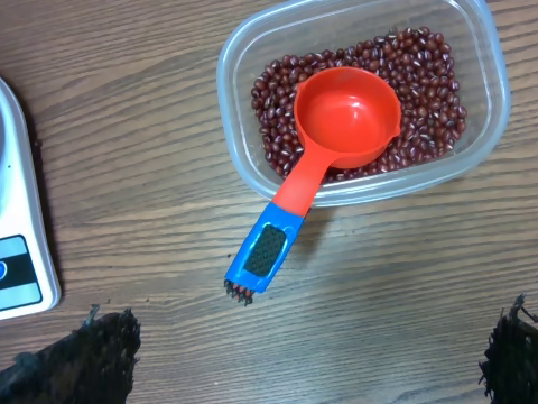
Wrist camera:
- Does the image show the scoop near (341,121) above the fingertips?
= yes
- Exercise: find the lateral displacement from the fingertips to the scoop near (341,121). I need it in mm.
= 15 right
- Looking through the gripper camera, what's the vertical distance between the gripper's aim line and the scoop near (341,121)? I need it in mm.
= 19 up
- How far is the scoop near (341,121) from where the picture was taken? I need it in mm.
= 239
